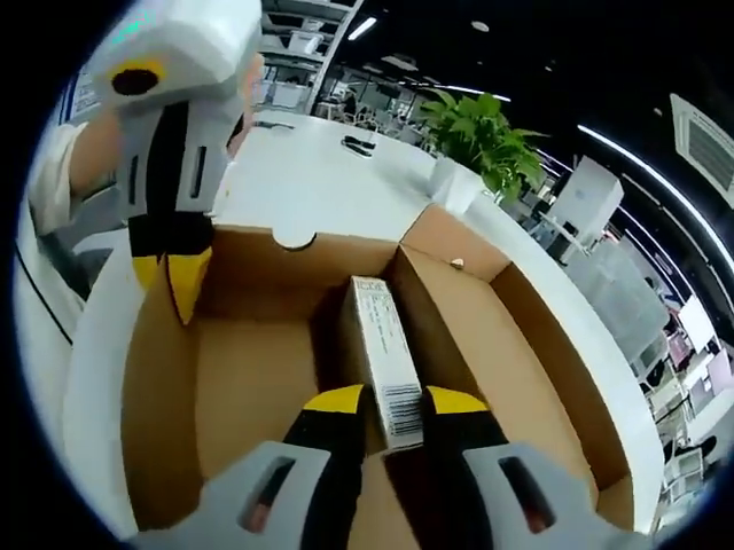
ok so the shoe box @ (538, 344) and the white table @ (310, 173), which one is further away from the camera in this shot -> That would be the white table.
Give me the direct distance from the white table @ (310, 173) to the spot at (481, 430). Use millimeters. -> 513 mm
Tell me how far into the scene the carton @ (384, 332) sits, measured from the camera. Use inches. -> Estimated at 5.6 in.
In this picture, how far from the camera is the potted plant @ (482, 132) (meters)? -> Maybe 0.460 m.
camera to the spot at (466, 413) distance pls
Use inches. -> It's roughly 3.3 in from the lens.
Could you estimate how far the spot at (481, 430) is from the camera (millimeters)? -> Close to 67 mm.
